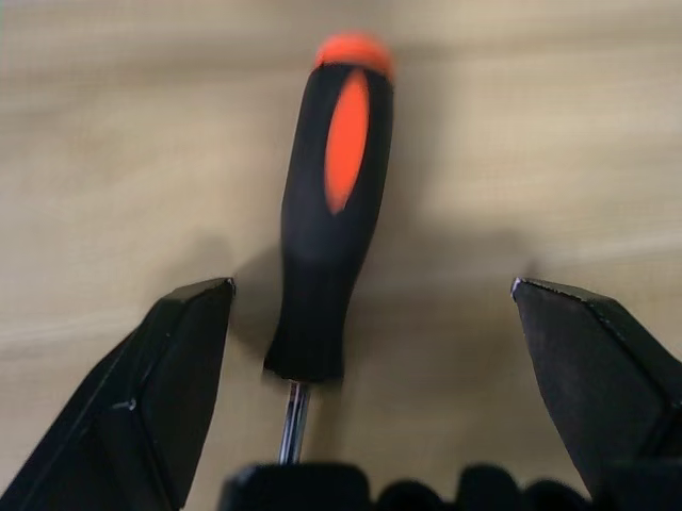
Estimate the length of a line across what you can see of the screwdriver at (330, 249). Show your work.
Real span: about 2.0 cm
Endpoints: (280, 241), (365, 256)
Span in the image = sqrt((365 - 280)^2 + (256 - 241)^2) = 86 px
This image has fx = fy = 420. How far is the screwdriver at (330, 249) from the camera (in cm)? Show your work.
Depth = focal length * real span / span in the image = 420 * 2.0 / 86 = 9.8 cm
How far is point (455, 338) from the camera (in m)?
0.11
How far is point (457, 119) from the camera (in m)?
0.12
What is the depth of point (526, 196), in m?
0.12
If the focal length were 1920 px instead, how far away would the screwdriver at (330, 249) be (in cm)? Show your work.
Depth = focal length * real span / span in the image = 1920 * 2.0 / 86 = 44.7 cm
